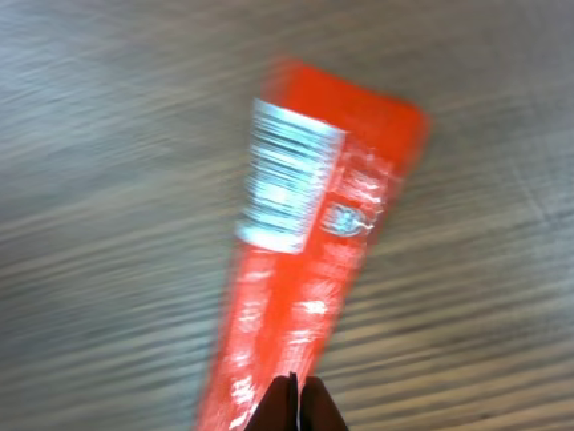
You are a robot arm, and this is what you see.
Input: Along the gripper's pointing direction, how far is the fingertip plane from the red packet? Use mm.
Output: Roughly 32mm
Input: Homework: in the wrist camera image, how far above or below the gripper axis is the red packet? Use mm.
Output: Up: 51mm
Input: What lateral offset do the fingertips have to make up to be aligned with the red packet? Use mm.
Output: Right: 10mm
